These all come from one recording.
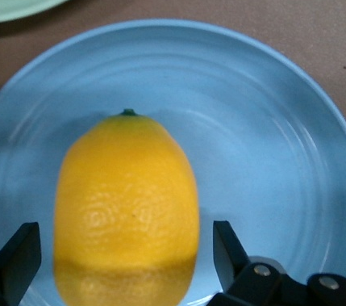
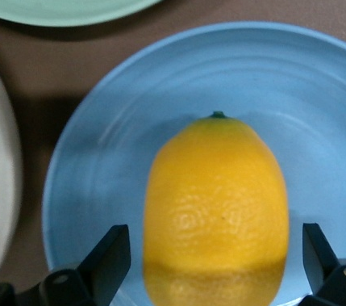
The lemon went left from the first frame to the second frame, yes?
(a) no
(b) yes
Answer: (a)
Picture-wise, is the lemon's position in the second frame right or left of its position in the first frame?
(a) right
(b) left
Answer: (a)
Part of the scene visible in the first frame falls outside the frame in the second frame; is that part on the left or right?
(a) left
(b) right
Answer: (b)
